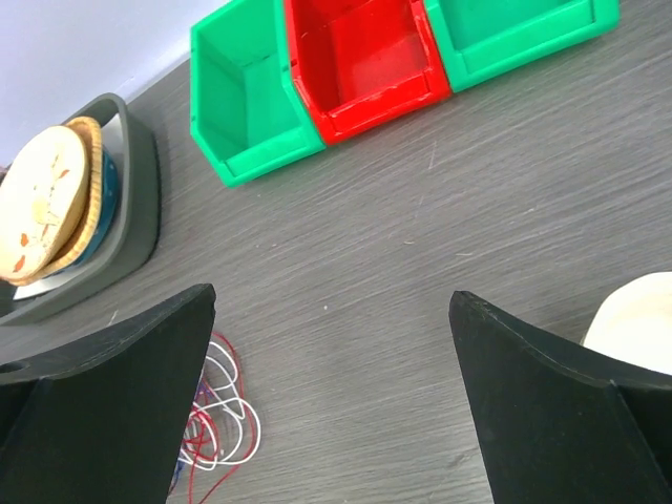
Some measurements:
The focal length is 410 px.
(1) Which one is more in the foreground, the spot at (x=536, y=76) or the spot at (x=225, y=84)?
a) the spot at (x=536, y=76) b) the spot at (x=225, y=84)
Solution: a)
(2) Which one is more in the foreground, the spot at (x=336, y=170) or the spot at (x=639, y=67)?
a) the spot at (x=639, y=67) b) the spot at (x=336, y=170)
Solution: a)
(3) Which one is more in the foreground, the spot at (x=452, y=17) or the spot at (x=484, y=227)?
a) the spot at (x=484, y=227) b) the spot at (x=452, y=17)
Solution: a)
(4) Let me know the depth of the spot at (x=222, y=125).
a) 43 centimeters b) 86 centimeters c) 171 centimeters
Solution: a)
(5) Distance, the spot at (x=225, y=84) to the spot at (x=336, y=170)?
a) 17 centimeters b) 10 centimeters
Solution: a)
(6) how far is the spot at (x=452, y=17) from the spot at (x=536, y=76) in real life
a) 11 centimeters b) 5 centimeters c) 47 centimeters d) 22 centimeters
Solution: a)
